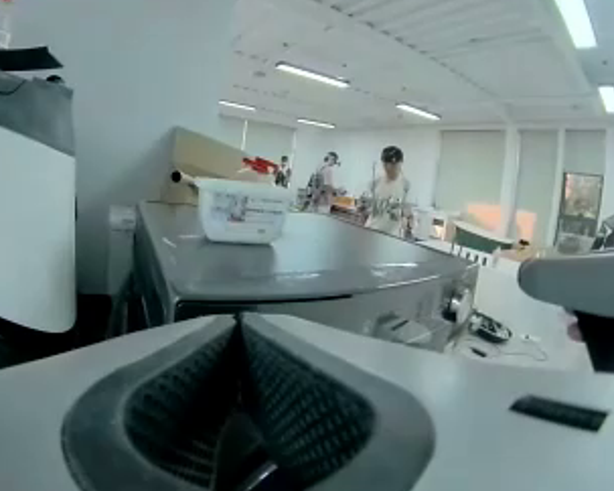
Pixel column 17, row 13 is how far from the camera?
The depth is 0.69 m.

I need to know which is nearer the camera, pixel column 86, row 372 or pixel column 379, row 136.
Pixel column 86, row 372 is closest.

Estimate how far from the lens pixel column 418, row 134 is.
Roughly 5.96 m.

Distance of pixel column 165, row 94 from camera < 2 m? Reply YES or NO.
YES

What's the spatial distance between pixel column 418, row 134 and pixel column 465, row 124?
It's about 0.93 m.

Judging by depth only, is pixel column 465, row 124 nearer to the viewer than pixel column 173, row 147? Reply YES or NO.
NO

